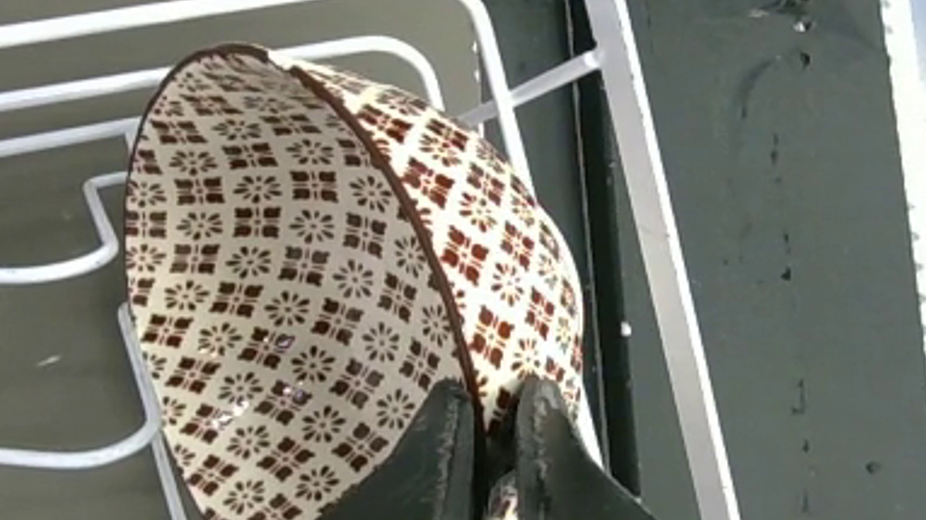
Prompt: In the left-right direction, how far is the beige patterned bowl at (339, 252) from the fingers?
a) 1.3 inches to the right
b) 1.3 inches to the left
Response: b

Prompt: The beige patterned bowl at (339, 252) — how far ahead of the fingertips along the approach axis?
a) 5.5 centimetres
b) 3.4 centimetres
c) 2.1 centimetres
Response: a

